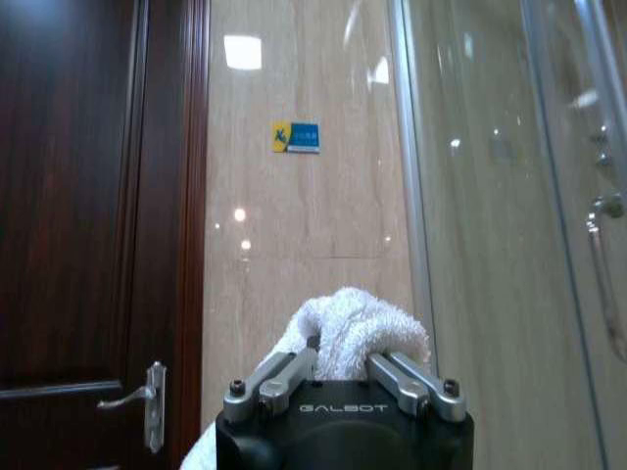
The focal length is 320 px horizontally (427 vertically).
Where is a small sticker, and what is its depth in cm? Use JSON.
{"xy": [295, 137], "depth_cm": 76.6}
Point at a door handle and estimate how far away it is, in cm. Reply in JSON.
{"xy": [151, 392], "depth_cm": 71.0}
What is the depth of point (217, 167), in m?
0.724
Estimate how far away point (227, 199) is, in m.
0.714
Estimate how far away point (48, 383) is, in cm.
69.4
